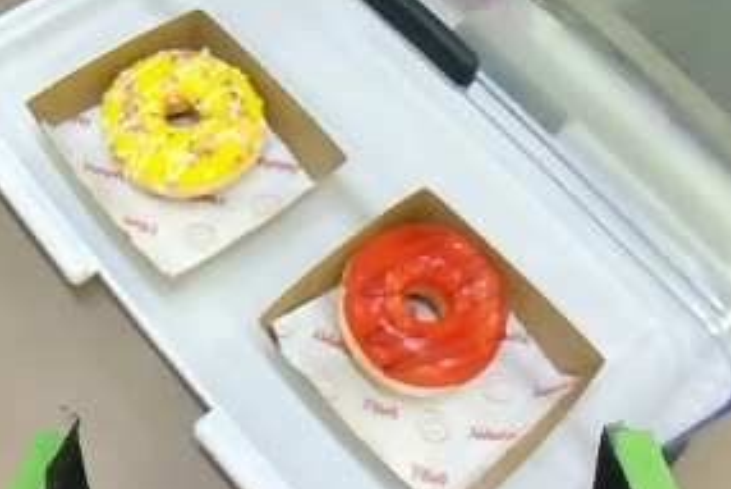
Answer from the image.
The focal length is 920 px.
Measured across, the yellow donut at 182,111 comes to 9 cm.
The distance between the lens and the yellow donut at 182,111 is 54 cm.
